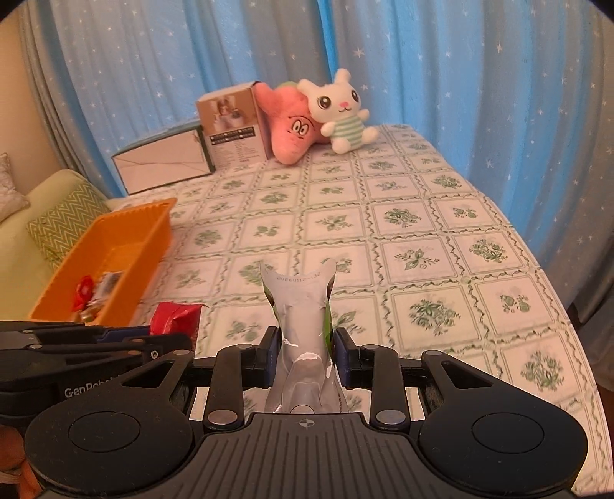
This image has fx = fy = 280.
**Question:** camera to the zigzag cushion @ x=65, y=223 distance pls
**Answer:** Judging by eye, the zigzag cushion @ x=65, y=223 is 956 millimetres from the camera.

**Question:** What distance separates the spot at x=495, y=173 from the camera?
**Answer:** The camera sees the spot at x=495, y=173 at a depth of 737 millimetres.

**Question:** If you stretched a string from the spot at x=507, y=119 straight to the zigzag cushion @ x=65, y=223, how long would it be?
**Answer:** The segment joining the spot at x=507, y=119 and the zigzag cushion @ x=65, y=223 has a length of 1734 millimetres.

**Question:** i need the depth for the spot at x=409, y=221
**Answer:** The depth of the spot at x=409, y=221 is 393 millimetres.

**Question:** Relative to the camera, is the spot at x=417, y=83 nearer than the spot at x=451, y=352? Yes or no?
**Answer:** No.

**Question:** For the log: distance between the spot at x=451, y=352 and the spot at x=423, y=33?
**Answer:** Going straight from the spot at x=451, y=352 to the spot at x=423, y=33 covers 812 millimetres.

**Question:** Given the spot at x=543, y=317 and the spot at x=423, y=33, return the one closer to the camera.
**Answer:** For the spot at x=543, y=317 versus the spot at x=423, y=33, closer to the camera is the spot at x=543, y=317.

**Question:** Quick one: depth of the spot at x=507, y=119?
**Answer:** The spot at x=507, y=119 appears at a camera distance of 597 millimetres.

